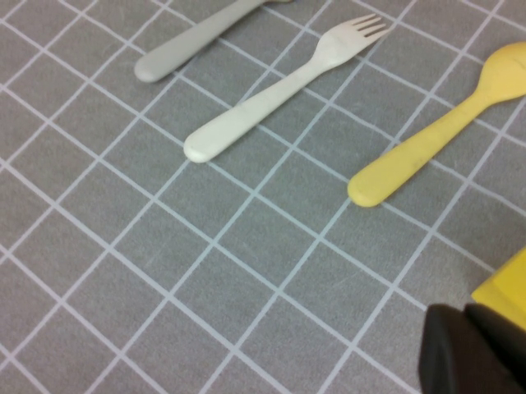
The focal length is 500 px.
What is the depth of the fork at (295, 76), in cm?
34.1
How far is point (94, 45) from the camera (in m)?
0.35
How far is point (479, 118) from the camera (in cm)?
30.3
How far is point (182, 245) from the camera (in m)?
0.29
